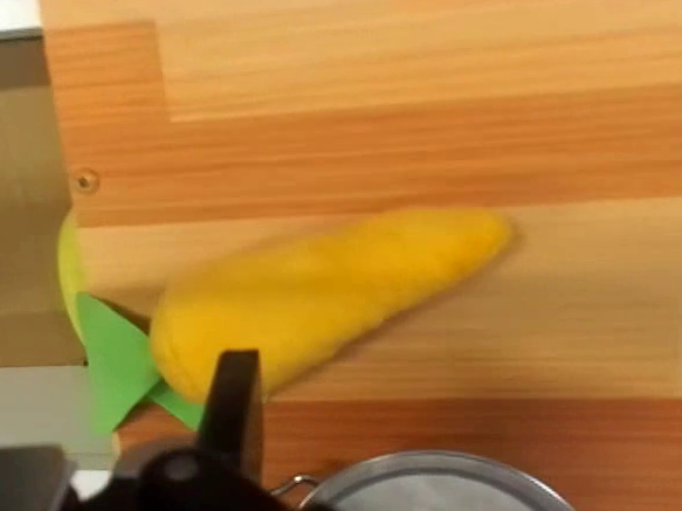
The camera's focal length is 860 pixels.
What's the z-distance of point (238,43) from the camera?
Approximately 25.8 cm
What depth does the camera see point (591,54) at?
Approximately 24.1 cm
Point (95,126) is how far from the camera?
Approximately 27.1 cm
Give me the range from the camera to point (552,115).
Approximately 24.6 cm
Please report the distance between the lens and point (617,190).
Approximately 24.7 cm
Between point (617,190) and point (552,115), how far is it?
Approximately 2.9 cm
